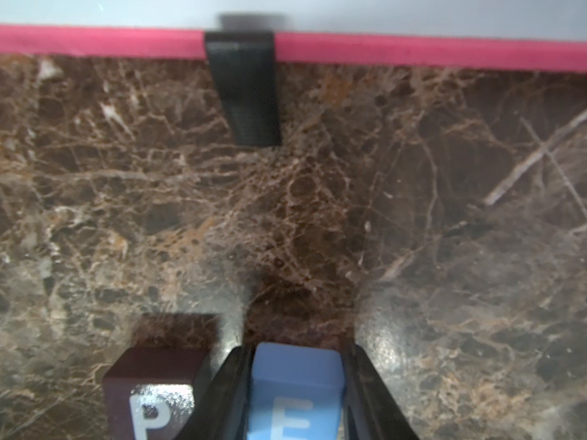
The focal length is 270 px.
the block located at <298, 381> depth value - 8cm
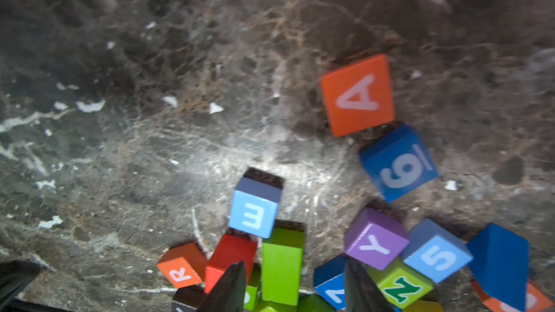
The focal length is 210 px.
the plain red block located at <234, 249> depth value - 15cm
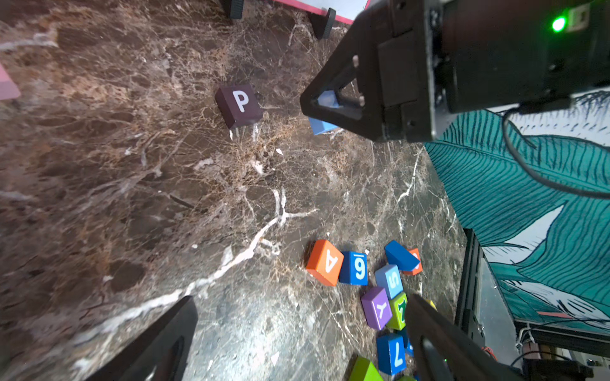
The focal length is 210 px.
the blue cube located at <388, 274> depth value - 25cm
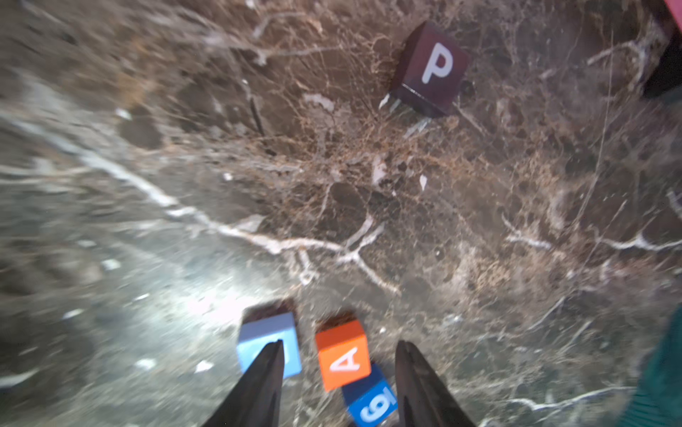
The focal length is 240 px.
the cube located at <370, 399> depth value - 16cm
